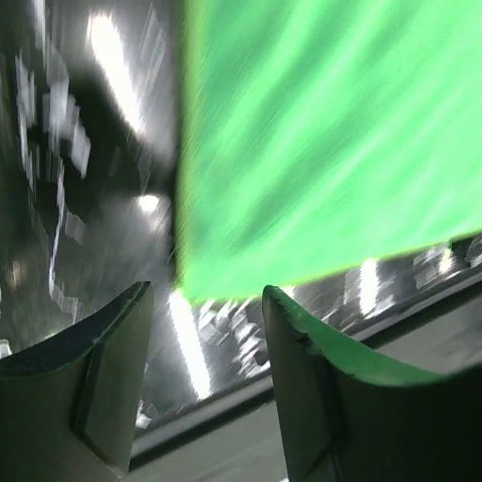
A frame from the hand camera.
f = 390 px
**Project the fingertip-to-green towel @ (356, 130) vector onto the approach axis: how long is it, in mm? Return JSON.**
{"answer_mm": 86}

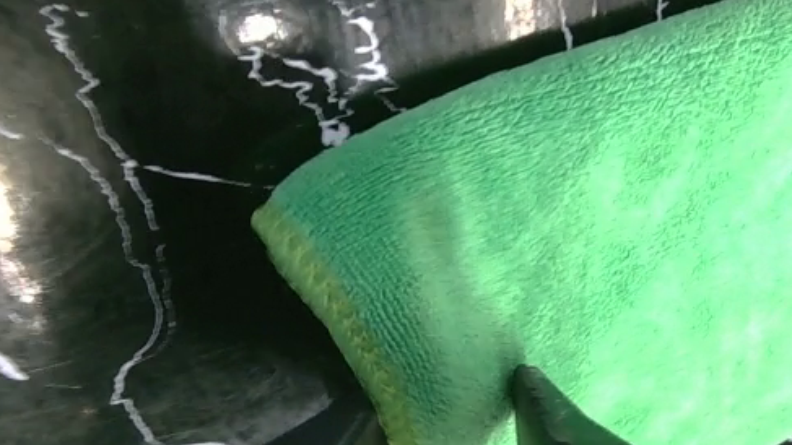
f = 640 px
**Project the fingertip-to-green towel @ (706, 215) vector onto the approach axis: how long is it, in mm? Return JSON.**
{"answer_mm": 28}

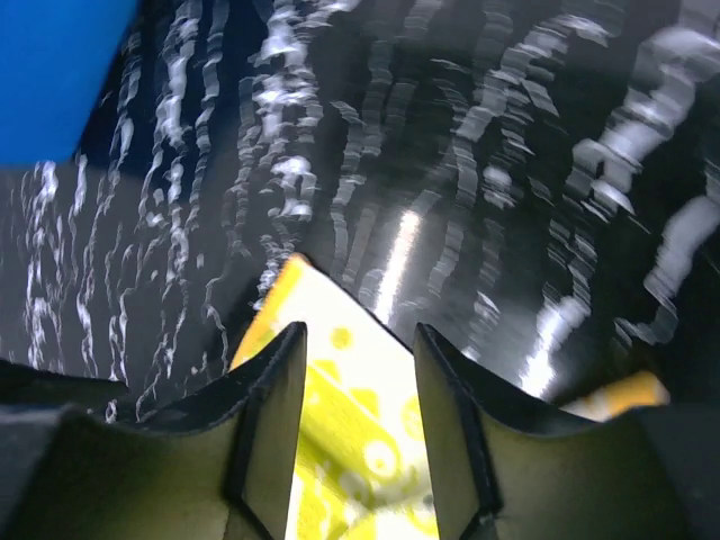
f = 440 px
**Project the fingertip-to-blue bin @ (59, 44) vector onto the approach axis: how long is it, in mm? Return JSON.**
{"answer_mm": 252}

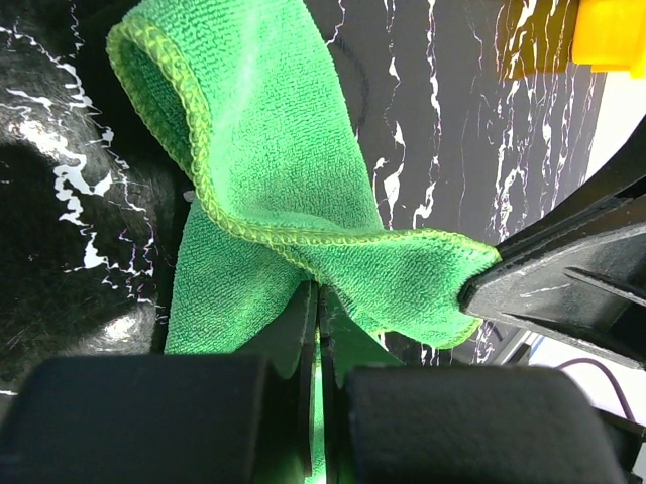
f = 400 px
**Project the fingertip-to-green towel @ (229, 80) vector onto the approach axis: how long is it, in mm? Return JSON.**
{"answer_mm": 12}

